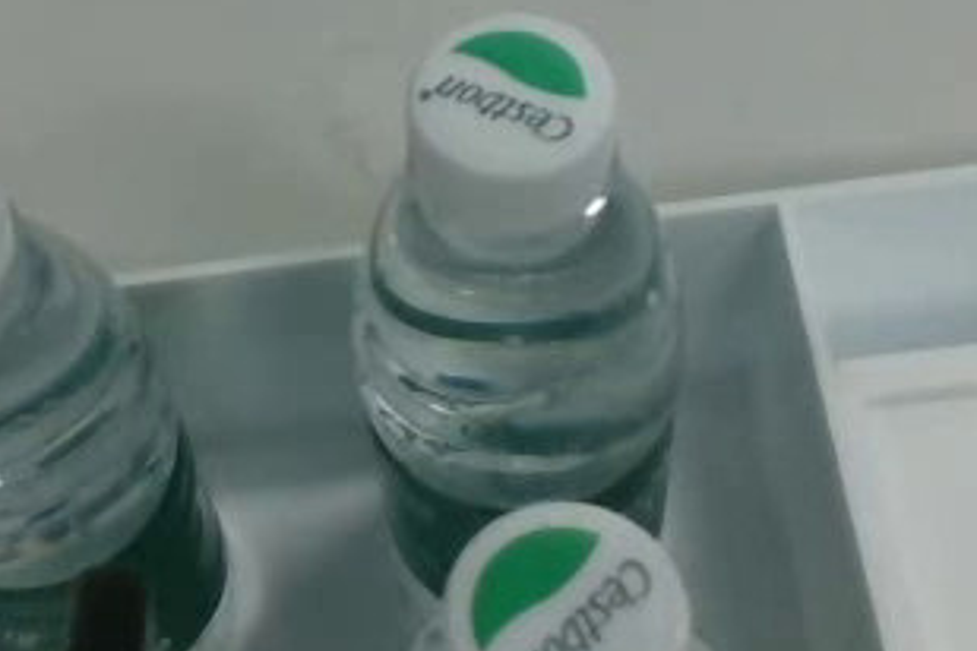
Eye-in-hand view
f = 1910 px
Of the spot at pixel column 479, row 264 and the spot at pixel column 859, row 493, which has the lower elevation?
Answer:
The spot at pixel column 859, row 493
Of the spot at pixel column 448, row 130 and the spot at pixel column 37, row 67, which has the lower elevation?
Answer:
The spot at pixel column 37, row 67
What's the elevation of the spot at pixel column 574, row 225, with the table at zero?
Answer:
About 169 mm
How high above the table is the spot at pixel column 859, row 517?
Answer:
About 81 mm
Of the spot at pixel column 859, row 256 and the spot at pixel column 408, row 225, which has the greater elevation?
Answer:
The spot at pixel column 408, row 225
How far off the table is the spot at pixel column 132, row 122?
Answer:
About 0 mm
